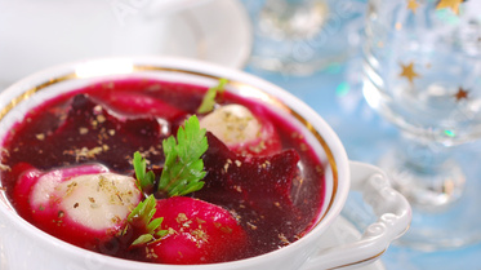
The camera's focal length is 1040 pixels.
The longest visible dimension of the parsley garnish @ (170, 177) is 4.8 centimeters.
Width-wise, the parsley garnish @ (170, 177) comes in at 2.4 centimeters.
